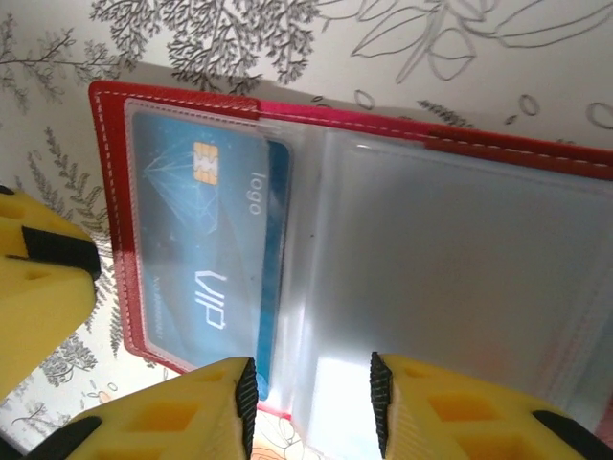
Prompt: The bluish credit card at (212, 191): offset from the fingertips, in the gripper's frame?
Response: Left 2.8 centimeters, up 3.7 centimeters and forward 3.0 centimeters.

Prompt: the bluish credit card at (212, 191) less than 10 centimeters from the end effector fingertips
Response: Yes.

